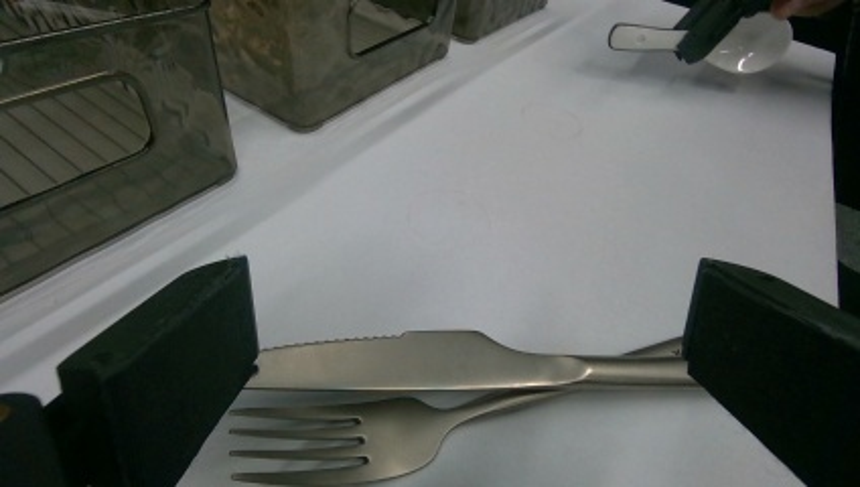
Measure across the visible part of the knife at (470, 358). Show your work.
True span: about 2.0 cm
Edge pixels: (470, 331), (470, 390)
Apparent span = 390 - 331 = 59 px
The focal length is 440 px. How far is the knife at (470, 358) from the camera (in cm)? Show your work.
Depth = focal length * true span / apparent span = 440 * 2.0 / 59 = 14.9 cm
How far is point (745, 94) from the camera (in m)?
0.353
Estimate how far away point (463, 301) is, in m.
0.178
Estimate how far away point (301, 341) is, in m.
0.156
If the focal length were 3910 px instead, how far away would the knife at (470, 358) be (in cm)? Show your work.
Depth = focal length * true span / apparent span = 3910 * 2.0 / 59 = 132.5 cm
